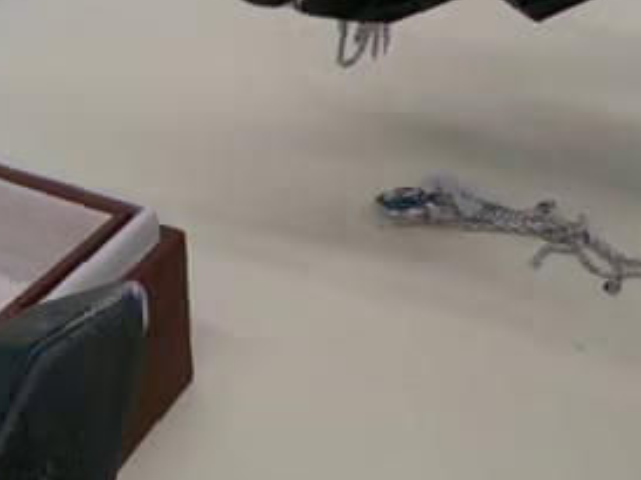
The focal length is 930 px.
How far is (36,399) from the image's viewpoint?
7.5 centimetres

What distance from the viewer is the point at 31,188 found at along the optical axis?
0.761 feet

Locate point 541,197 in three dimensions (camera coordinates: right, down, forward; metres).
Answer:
(0.082, -0.016, 0.337)

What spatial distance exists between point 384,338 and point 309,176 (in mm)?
88

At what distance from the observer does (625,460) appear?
0.787 ft

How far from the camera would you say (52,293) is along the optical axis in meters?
0.199

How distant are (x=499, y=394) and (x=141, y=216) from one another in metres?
0.111

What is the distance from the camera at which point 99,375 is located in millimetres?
90

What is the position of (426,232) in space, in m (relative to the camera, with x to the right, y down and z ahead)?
(0.037, -0.003, 0.319)

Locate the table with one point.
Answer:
(408, 436)

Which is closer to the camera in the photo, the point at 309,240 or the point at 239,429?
the point at 239,429

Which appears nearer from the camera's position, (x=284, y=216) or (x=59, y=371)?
(x=59, y=371)

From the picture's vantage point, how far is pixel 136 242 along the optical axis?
0.221 meters

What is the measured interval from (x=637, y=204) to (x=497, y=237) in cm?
6.0

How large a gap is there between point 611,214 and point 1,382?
0.288 metres

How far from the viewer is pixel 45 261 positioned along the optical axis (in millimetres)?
236

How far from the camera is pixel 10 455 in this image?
2.72 inches
